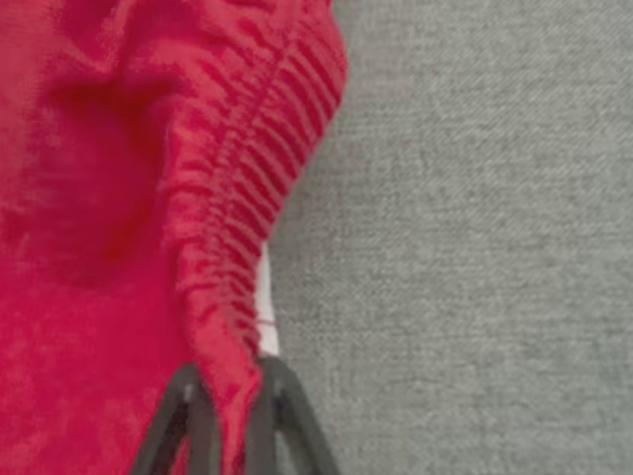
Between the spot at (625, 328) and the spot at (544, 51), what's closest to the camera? The spot at (625, 328).
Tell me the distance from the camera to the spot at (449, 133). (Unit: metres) About 0.148m.
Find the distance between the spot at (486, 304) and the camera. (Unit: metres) About 0.129m.
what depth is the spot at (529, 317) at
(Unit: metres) About 0.128m.
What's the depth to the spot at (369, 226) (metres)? About 0.138m.
